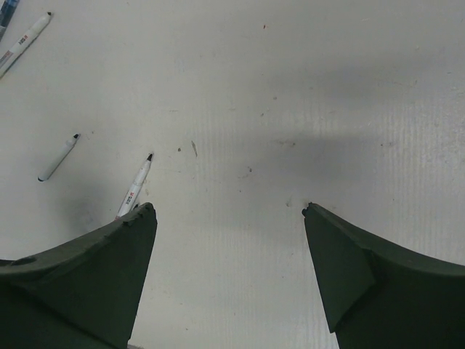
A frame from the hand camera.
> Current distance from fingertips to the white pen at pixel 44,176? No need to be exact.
About 0.29 m from the white pen at pixel 44,176.
